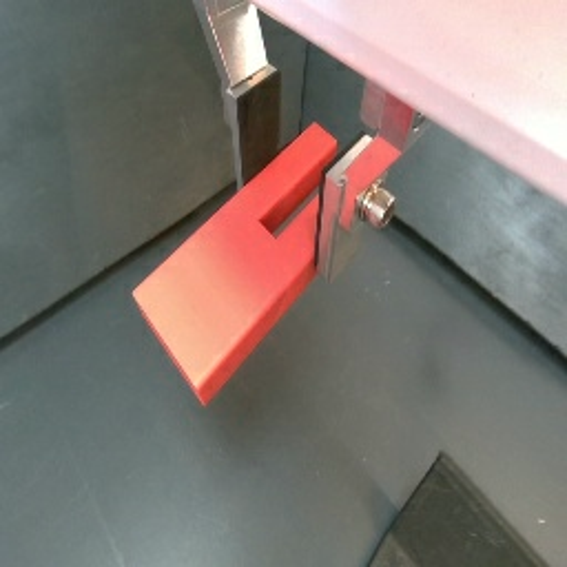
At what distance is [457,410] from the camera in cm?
21.1

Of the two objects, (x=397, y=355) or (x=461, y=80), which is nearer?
(x=461, y=80)

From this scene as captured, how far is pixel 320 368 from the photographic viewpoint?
0.718 feet

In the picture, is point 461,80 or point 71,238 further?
point 71,238

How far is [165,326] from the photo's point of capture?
0.119m

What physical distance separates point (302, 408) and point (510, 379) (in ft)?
0.455

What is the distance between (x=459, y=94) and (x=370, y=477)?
165 mm

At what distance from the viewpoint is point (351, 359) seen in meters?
0.223

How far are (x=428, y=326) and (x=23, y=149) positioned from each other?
274mm

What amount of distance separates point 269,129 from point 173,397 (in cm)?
12.9

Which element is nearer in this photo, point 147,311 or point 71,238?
point 147,311

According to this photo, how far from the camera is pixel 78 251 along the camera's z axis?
0.741ft

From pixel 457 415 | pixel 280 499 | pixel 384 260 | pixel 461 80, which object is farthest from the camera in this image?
pixel 384 260

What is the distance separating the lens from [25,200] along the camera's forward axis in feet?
0.684

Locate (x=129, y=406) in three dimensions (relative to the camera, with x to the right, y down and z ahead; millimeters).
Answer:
(-85, 53, 199)

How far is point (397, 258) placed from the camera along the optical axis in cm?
26.9

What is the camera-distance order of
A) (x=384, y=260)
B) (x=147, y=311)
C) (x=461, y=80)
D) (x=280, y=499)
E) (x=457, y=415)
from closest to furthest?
1. (x=461, y=80)
2. (x=147, y=311)
3. (x=280, y=499)
4. (x=457, y=415)
5. (x=384, y=260)

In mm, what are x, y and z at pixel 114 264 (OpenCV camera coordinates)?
(-117, -10, 247)

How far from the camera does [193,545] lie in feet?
0.551

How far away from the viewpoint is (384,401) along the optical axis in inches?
8.29

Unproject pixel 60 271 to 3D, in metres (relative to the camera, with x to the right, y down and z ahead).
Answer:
(-0.139, -0.006, 0.221)

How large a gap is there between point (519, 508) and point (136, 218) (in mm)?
270

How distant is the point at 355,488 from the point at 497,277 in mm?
153
